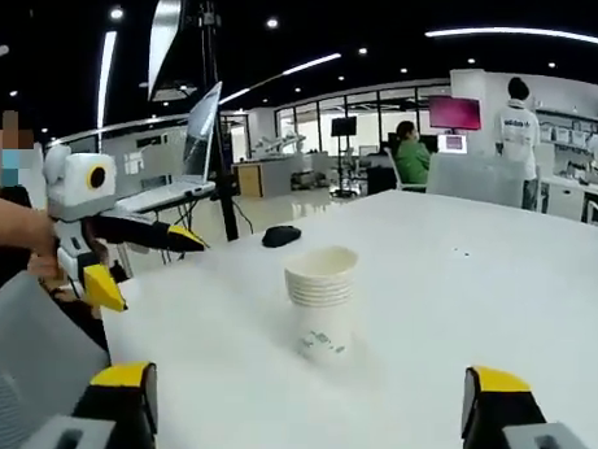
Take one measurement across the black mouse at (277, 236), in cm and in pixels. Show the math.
Physical size ≈ 8.7 cm
Endpoints: (263, 236), (300, 236)
Size in the image = 300 - 263 = 37 px
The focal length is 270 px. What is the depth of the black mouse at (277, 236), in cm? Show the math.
Depth = focal length × physical size / size in the image = 270 × 8.7 / 37 = 63.5 cm
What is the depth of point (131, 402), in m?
0.064
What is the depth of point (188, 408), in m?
0.215
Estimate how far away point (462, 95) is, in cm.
374.2
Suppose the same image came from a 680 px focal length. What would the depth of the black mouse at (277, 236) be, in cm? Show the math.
Depth = focal length × physical size / size in the image = 680 × 8.7 / 37 = 159.9 cm
